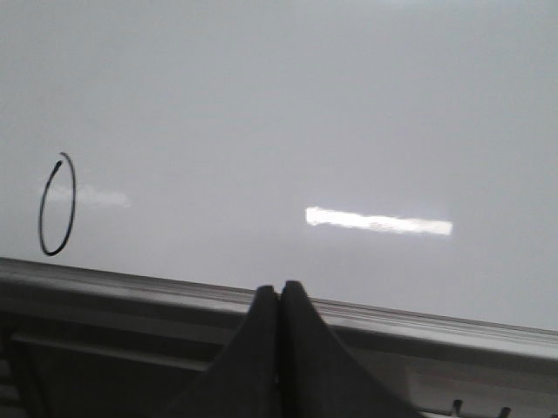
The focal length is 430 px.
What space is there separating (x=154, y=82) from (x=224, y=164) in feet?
0.290

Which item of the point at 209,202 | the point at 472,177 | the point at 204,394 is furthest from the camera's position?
the point at 209,202

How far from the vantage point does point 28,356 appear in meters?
0.466

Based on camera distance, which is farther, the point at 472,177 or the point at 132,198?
the point at 132,198

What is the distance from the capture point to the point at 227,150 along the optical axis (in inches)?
12.90

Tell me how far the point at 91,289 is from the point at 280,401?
0.280 metres

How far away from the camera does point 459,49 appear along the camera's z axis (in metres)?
0.296

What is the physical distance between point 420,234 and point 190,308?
0.176 m

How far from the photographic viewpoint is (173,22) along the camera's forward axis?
34.0 centimetres

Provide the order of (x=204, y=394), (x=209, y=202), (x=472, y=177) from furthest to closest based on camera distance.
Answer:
(x=209, y=202) → (x=472, y=177) → (x=204, y=394)

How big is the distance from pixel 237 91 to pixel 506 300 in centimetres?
24.2

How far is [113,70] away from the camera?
349mm

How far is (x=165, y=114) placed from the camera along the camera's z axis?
33.9 cm

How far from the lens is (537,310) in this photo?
0.935 feet

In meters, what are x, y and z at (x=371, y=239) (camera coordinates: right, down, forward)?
(0.064, 0.029, 0.305)

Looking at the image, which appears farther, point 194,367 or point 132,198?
point 194,367

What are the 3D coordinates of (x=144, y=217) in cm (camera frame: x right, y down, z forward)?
(-10.9, 1.4, 33.8)

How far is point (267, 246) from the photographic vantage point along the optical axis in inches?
12.54

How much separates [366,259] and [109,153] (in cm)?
22.0

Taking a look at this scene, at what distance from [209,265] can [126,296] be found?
0.224 feet

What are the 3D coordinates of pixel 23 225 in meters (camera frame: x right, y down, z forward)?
(-0.214, 0.021, 0.357)

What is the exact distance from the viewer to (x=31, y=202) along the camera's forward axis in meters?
0.357

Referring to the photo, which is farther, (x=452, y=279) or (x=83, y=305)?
(x=83, y=305)
